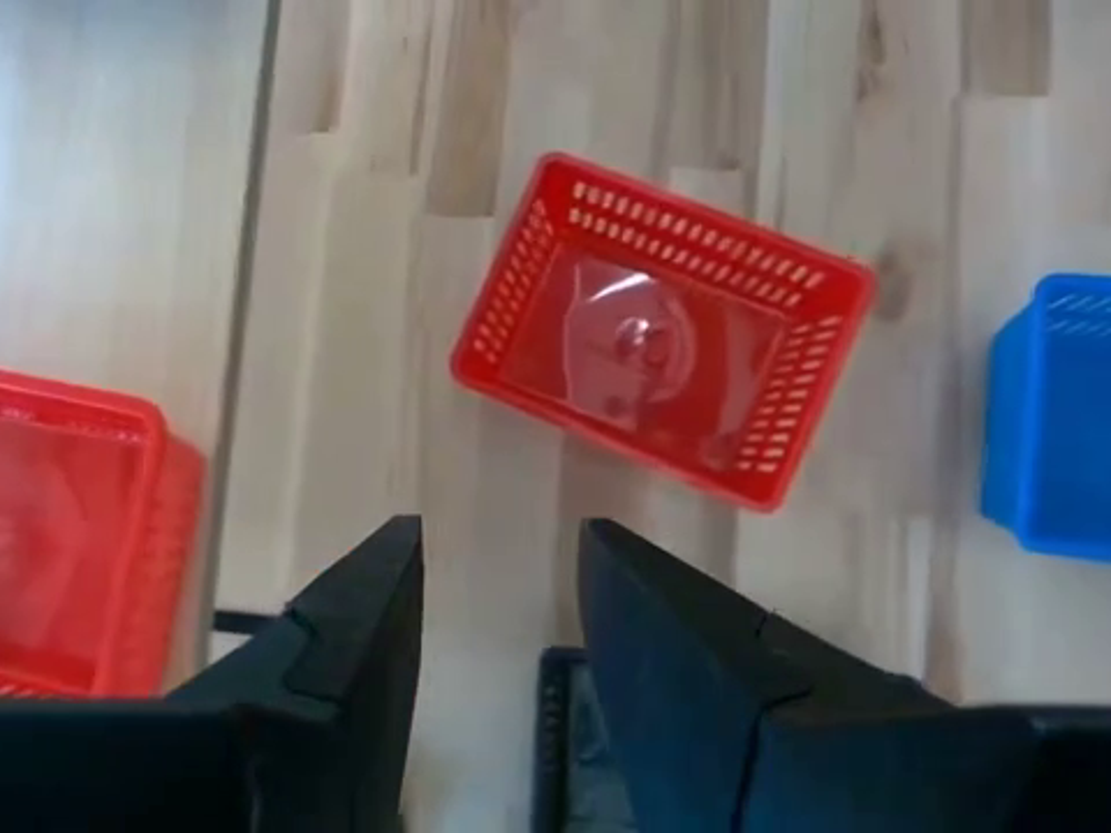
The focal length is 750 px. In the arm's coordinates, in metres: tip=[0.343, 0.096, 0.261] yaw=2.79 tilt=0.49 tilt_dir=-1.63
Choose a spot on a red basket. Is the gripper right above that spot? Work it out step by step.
Red basket: pixel (663, 322)
Going straight down, the gripper lands at: (551, 525)
Offset right in the picture ~ 0.058 m
Offset up in the picture ~ 0.102 m
Picture right, in the arm's axes = (cos(yaw), sin(yaw)) = (cos(2.79), sin(2.79)) = (-0.939, 0.344)
Picture up, in the arm's axes = (-sin(yaw), cos(yaw)) = (-0.344, -0.939)
Move = offset right * picture right + offset up * picture up = 0.058 * (-0.939, 0.344) + 0.102 * (-0.344, -0.939) = (-0.090, -0.076) m
New position = tip + move = (0.343, 0.096) + (-0.090, -0.076) = (0.253, 0.020) m
Distance to move = sqrt((-0.090)**2 + (-0.076)**2) = 0.118 m
Lined up (within 0.02 m)? 0.118 >= 0.02, so no
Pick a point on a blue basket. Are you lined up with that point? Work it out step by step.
Blue basket: pixel (1079, 470)
Going straight down, the gripper lands at: (551, 525)
Offset right in the picture ~ 0.247 m
Offset up in the picture ~ 0.024 m
Picture right, in the arm's axes = (cos(yaw), sin(yaw)) = (cos(2.79), sin(2.79)) = (-0.939, 0.344)
Picture up, in the arm's axes = (-sin(yaw), cos(yaw)) = (-0.344, -0.939)
Move = offset right * picture right + offset up * picture up = 0.247 * (-0.939, 0.344) + 0.024 * (-0.344, -0.939) = (-0.240, 0.062) m
New position = tip + move = (0.343, 0.096) + (-0.240, 0.062) = (0.103, 0.158) m
Distance to move = sqrt((-0.240)**2 + 0.062**2) = 0.248 m
Lined up (within 0.02 m)? 0.248 >= 0.02, so no
